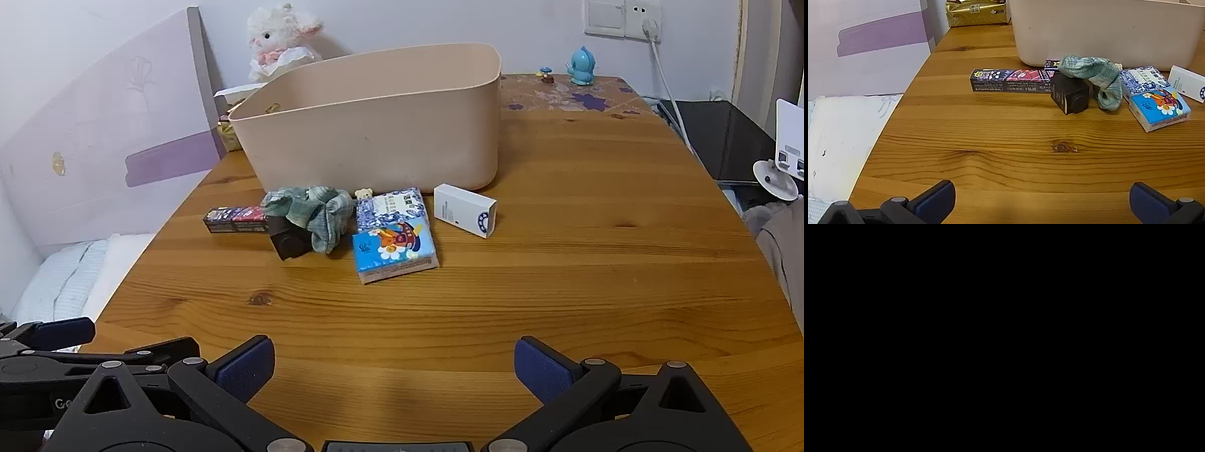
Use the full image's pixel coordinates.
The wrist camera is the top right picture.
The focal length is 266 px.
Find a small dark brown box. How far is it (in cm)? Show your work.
Position in the image: (1070, 99)
Edge pixels: (1050, 89), (1088, 101)
Apparent size = √((1088 - 1050)² + (101 - 89)²) = 40 px
Physical size ≈ 4.9 cm
Distance = focal length × physical size / apparent size = 266 × 4.9 / 40 = 32.6 cm
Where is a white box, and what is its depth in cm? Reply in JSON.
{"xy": [1189, 84], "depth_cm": 32.4}
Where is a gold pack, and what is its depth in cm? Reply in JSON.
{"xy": [976, 6], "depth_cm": 49.6}
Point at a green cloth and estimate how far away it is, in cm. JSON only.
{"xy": [1096, 76], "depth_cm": 27.6}
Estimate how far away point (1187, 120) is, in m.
0.302
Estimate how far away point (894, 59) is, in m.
0.704
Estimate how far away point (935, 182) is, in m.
0.256
